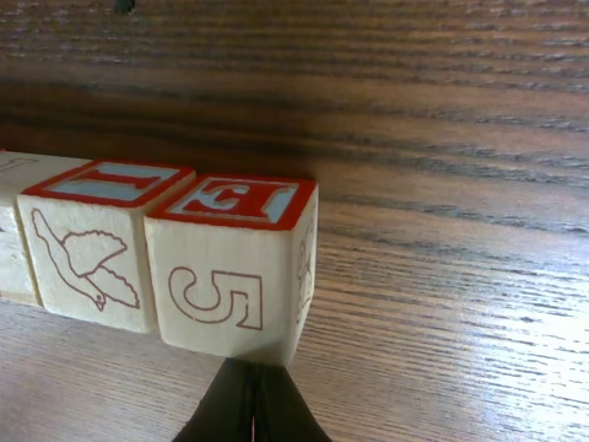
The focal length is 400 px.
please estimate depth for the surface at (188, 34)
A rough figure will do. Approx. 3 inches
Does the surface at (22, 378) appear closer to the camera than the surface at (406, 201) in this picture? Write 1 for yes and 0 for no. 0
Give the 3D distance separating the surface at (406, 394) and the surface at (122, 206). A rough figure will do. Approx. 4 inches
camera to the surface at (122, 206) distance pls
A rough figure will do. Approx. 3 inches
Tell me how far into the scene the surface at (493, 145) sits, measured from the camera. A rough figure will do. Approx. 3 inches
